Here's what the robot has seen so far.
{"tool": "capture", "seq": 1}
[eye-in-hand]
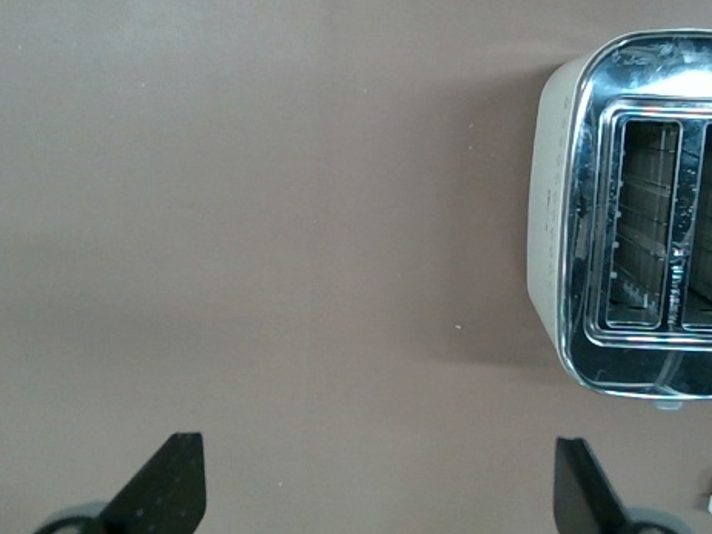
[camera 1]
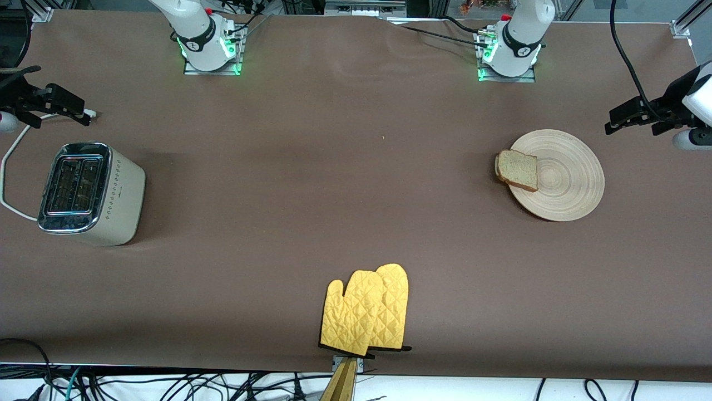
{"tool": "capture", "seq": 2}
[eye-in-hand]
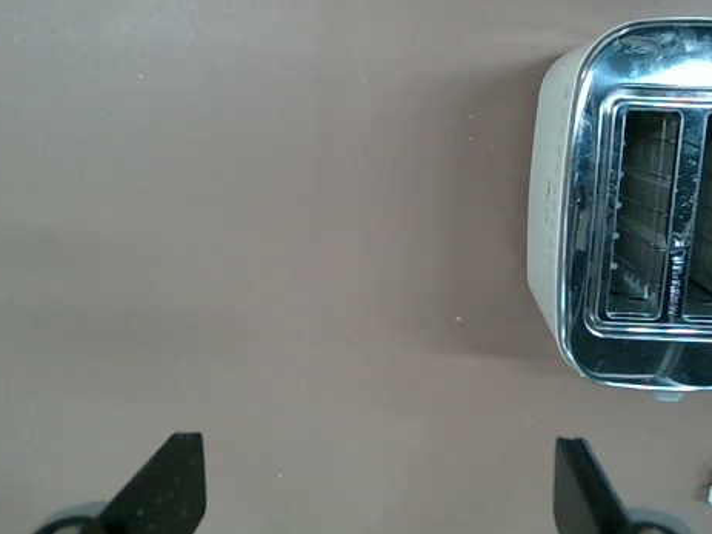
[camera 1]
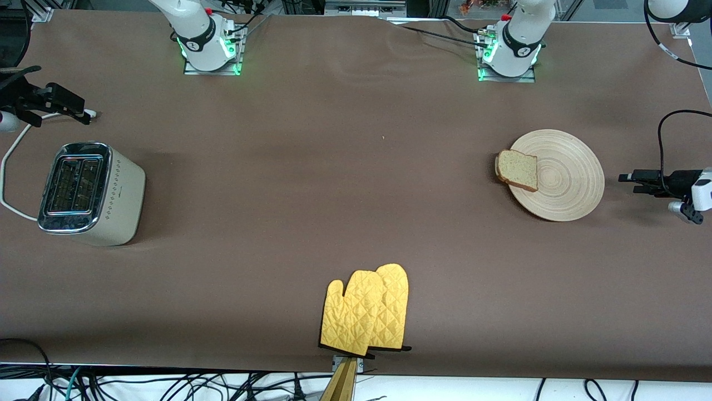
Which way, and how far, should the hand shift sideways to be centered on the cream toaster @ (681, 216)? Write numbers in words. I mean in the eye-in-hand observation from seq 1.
Right by nineteen centimetres.

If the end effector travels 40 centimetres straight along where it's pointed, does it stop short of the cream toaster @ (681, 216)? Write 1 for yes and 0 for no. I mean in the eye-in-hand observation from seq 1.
0

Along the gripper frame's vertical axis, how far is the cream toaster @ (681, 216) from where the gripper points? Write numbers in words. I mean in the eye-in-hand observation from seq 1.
Up by four centimetres.

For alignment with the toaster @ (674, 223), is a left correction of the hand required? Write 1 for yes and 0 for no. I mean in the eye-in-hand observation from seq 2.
0

